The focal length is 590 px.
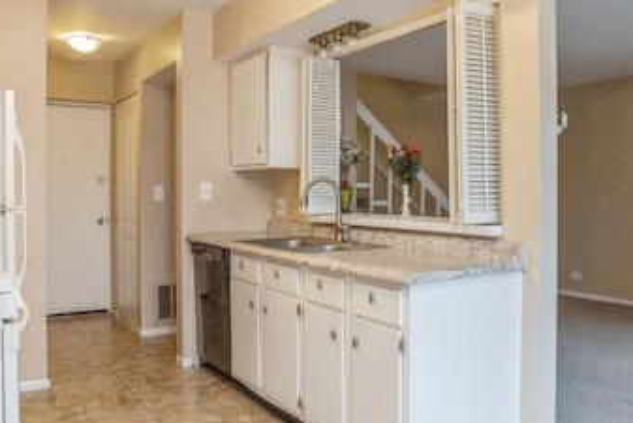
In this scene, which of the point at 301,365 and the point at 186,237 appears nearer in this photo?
the point at 301,365

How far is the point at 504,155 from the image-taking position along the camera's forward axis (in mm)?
2589

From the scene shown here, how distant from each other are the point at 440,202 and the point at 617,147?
4.48 m

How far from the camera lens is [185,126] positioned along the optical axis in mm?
4142

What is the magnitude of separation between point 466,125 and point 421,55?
3.11ft

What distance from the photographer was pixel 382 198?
151 inches

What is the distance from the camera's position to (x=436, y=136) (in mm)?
3041

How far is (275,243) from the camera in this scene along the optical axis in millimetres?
3641

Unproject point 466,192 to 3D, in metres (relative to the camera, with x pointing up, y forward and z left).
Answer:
(0.08, 2.57, -0.65)

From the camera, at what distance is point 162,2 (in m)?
4.05

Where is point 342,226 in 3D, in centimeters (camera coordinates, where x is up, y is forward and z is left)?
(-9, 357, -16)

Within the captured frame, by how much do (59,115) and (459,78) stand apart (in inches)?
173

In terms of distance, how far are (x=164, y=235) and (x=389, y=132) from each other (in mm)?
2281

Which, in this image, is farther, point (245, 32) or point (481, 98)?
point (245, 32)

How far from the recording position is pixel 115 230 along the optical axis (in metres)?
5.86

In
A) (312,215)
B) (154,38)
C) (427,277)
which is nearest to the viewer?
(427,277)

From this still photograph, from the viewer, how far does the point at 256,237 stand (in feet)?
13.4

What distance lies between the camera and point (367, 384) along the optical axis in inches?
95.9

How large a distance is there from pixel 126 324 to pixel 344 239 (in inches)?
110

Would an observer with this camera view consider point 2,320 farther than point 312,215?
No

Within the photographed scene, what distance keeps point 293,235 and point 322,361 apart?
1.48 m

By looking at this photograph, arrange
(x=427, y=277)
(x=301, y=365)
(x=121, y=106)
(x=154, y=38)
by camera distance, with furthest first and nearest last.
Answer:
1. (x=121, y=106)
2. (x=154, y=38)
3. (x=301, y=365)
4. (x=427, y=277)

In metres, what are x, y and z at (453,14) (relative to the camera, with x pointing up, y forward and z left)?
(0.85, 2.62, -0.59)
